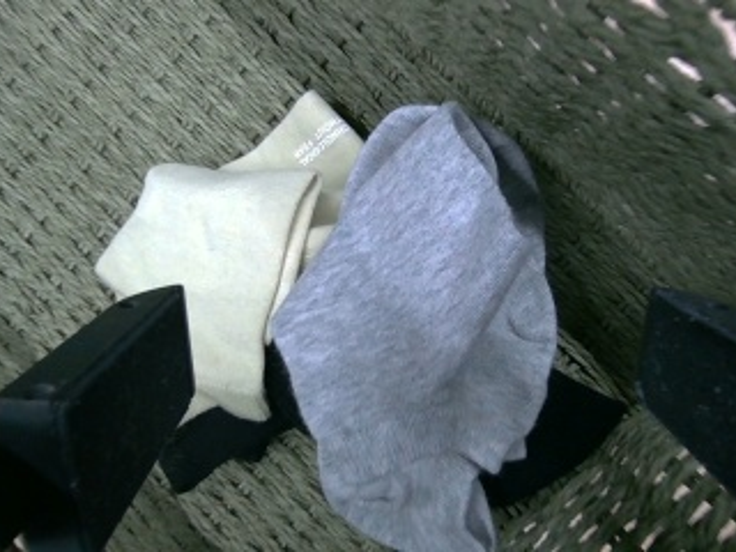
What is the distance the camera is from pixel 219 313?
0.570ft

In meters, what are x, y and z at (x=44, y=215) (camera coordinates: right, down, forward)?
(-0.143, -0.027, 0.220)

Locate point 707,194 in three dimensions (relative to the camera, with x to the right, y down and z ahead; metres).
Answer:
(0.087, -0.021, 0.128)

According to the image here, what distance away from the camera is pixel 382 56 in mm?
203

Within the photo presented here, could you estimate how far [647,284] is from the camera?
0.19 m

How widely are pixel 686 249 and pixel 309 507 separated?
172 mm

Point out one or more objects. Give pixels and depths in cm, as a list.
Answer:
- black sock (562,431): 16.8 cm
- grey sock (424,311): 13.1 cm
- cream sock (221,258): 17.4 cm

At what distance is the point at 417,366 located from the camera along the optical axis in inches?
5.16

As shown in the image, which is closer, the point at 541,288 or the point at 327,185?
the point at 541,288

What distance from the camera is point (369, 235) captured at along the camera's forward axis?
14.1 cm

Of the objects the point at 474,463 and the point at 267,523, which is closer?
the point at 474,463

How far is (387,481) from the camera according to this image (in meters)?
0.18

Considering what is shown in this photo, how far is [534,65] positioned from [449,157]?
4.2 cm

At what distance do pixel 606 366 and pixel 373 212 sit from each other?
0.12 metres

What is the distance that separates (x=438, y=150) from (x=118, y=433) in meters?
0.10

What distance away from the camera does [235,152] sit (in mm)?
210

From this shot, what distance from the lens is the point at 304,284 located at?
144 millimetres

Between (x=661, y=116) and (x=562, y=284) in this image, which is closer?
(x=661, y=116)
